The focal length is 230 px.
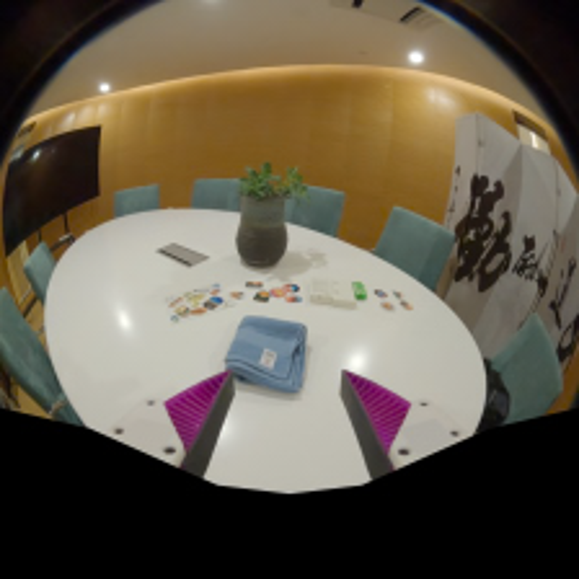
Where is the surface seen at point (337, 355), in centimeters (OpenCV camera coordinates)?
(11.8, 16.6, 53.9)

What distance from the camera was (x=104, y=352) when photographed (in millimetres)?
432

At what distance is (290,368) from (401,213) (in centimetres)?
129.2

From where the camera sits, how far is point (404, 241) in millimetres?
1289

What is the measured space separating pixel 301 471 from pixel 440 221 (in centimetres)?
268.8

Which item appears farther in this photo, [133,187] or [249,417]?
[133,187]

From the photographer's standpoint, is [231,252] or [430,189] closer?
[231,252]

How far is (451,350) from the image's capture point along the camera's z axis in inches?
22.03

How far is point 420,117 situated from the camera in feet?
5.34

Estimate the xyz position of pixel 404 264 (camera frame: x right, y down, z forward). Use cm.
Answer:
(72.0, -14.9, 129.0)

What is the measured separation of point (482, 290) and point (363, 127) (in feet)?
7.23

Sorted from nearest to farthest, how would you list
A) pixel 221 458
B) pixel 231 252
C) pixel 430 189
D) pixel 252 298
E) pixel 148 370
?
1. pixel 221 458
2. pixel 148 370
3. pixel 252 298
4. pixel 231 252
5. pixel 430 189

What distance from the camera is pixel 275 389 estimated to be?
43.8 centimetres

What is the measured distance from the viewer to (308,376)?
1.581 ft

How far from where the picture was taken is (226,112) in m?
2.42

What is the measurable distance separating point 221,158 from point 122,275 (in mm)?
2787

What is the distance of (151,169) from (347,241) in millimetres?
3139

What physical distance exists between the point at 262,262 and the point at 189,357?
46.8cm

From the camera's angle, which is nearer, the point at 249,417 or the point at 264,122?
the point at 249,417

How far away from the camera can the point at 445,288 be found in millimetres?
1323

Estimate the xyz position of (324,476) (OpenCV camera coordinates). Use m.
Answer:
(0.060, 0.327, 0.284)

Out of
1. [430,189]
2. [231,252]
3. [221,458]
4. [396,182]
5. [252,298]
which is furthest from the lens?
[396,182]

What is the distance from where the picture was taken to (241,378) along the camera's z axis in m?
0.45
